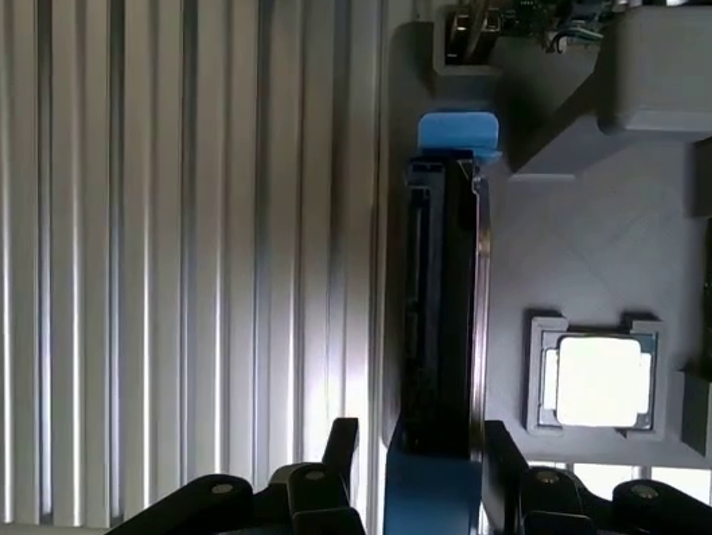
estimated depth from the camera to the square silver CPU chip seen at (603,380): 24.2 cm
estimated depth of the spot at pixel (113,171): 28.6 cm
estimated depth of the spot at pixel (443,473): 11.1 cm
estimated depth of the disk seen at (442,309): 11.2 cm
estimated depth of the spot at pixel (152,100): 28.2 cm
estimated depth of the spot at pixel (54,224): 29.1 cm
